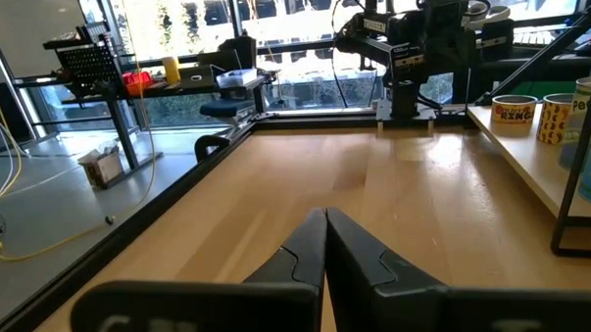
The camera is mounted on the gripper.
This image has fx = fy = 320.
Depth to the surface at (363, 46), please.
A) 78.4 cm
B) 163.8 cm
A) 78.4 cm
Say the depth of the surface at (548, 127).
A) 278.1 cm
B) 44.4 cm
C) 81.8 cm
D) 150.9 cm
B) 44.4 cm
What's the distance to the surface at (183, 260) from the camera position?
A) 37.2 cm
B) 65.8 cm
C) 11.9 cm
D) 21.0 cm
A) 37.2 cm
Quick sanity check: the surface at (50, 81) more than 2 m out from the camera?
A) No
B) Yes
B) Yes
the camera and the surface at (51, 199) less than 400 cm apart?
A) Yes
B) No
A) Yes
